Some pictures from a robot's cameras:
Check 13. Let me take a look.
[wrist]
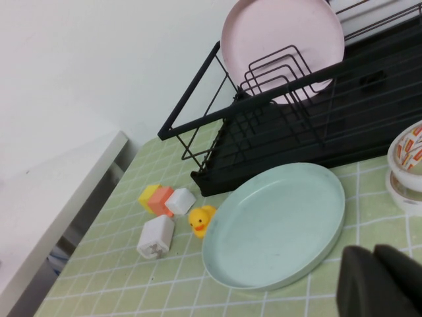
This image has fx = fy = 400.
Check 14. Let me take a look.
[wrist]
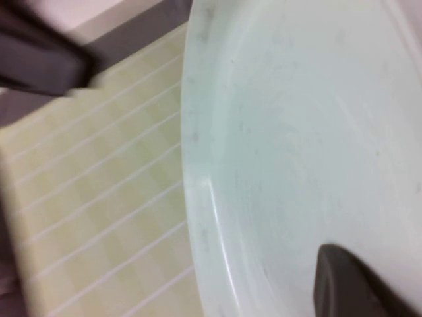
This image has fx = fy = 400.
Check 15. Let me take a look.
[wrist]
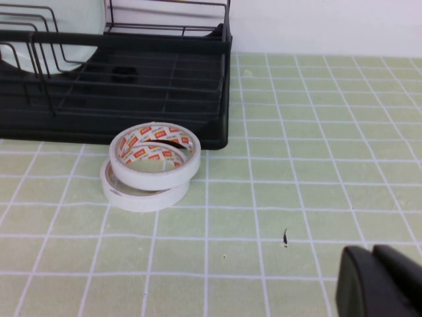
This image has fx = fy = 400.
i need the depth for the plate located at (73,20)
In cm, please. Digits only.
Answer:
57.2
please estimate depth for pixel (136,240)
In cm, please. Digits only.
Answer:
36.5
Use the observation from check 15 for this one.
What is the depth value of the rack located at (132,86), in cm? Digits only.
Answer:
53.3
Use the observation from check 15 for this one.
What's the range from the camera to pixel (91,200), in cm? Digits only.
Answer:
39.7
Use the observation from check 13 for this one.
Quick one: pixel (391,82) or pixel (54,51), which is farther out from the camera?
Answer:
pixel (54,51)
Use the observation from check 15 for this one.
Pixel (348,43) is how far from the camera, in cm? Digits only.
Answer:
69.9
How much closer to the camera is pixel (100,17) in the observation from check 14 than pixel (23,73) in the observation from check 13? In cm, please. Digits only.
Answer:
35.3
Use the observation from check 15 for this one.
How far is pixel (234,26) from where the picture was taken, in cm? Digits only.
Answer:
68.5
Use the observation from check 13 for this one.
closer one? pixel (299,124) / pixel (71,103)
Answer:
pixel (299,124)
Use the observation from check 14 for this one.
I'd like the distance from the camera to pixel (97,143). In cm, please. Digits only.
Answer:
51.2
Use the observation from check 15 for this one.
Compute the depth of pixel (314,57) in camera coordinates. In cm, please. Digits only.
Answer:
65.8
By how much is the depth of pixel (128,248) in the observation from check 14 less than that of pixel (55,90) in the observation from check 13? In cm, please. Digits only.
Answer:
58.4
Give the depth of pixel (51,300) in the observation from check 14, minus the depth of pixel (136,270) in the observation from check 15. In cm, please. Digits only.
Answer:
6.1
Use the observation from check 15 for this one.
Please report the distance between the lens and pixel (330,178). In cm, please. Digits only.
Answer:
44.1
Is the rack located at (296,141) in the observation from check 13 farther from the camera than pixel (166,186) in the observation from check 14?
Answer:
Yep.
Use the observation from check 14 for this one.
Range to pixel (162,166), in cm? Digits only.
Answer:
46.8
